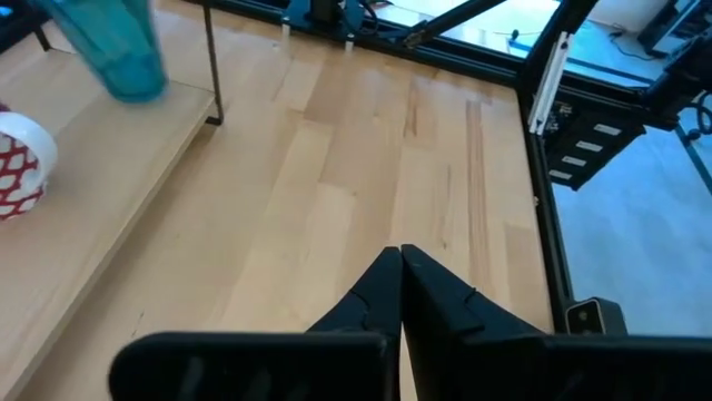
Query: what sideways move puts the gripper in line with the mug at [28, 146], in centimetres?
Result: Left by 23.8 centimetres.
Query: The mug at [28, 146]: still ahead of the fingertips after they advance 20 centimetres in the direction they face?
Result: Nope.
